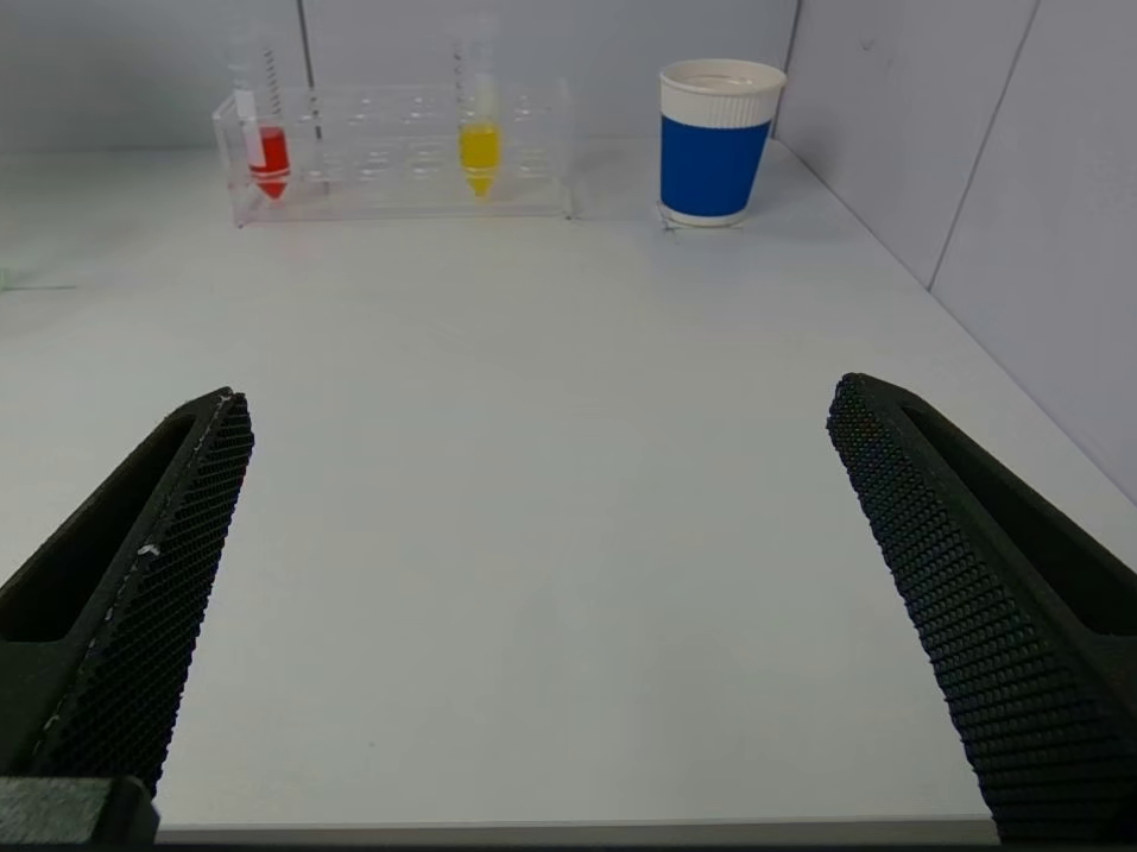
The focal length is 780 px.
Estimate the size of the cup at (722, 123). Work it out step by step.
Physical size ≈ 10.9 cm
Opposite edges: (722, 60), (722, 225)
Apparent size = 225 - 60 = 165 px
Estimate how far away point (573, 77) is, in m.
0.647
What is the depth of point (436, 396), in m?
0.377
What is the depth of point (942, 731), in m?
0.232
